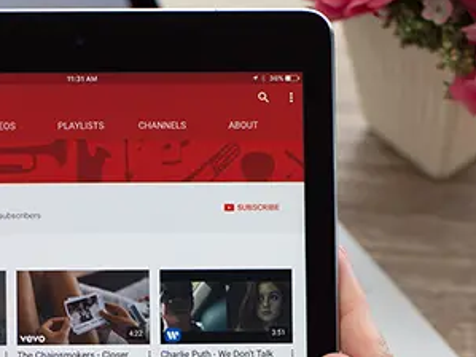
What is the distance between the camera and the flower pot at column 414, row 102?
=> I'd say 0.835m.
